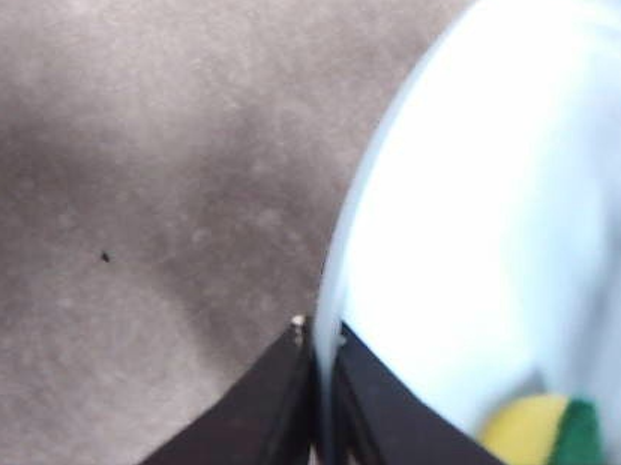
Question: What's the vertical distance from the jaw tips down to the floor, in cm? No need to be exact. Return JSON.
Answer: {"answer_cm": 12}

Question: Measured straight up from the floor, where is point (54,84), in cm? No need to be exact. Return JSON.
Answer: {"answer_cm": 0}

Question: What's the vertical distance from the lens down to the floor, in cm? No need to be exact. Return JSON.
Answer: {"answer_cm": 25}

